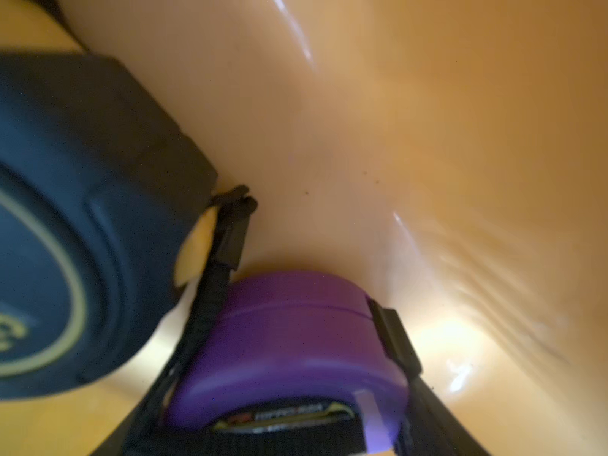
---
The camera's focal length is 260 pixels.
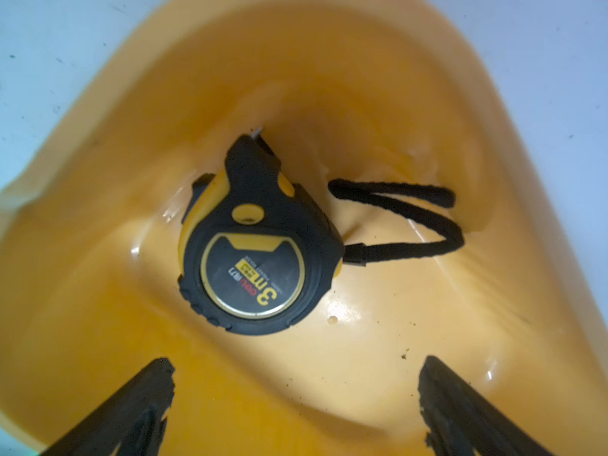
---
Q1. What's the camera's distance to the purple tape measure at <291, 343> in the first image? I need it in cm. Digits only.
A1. 6

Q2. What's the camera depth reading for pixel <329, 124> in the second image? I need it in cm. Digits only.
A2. 11

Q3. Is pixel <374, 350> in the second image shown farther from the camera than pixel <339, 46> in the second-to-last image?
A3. Yes

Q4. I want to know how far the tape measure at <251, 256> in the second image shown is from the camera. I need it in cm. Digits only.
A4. 10

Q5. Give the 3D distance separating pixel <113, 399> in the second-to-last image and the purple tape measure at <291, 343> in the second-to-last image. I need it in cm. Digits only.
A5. 10

